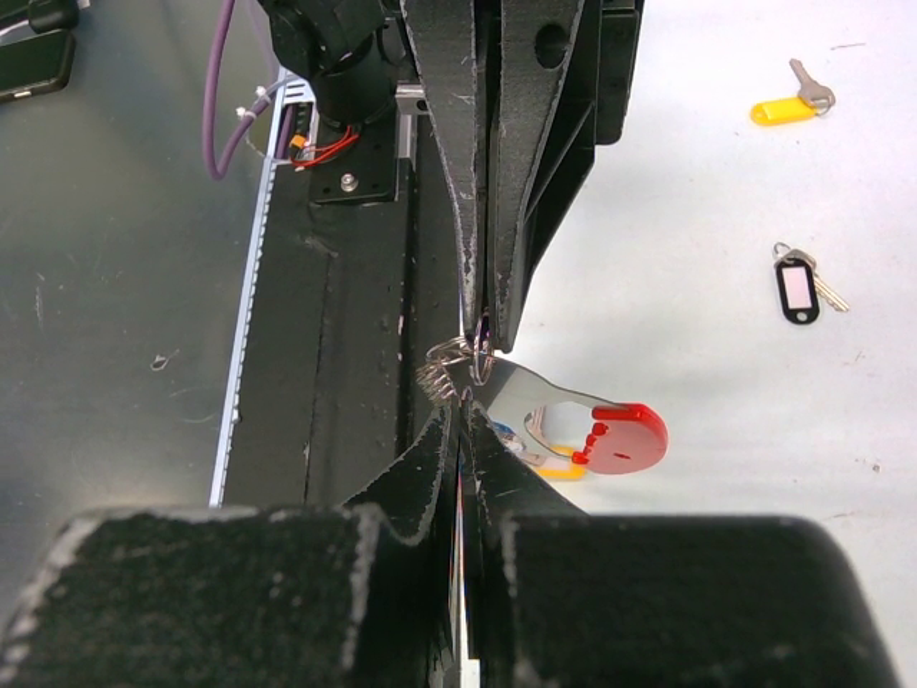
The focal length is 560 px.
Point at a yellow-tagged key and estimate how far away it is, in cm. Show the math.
Position in the image: (784, 111)
Endpoints: (751, 116), (812, 106)
Apparent span = sqrt((812 - 751)^2 + (116 - 106)^2) = 62 px
True span ≈ 4.5 cm
Distance from the camera = focal length * true span / apparent span = 560 * 4.5 / 62 = 40.6 cm
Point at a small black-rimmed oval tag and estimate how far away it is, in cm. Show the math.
Position in the image: (794, 273)
Endpoints: (779, 294), (814, 288)
Apparent span = sqrt((814 - 779)^2 + (294 - 288)^2) = 36 px
True span ≈ 2.3 cm
Distance from the camera = focal length * true span / apparent span = 560 * 2.3 / 36 = 35.8 cm
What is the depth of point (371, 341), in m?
0.395
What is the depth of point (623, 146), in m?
0.435
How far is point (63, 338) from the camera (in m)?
0.440
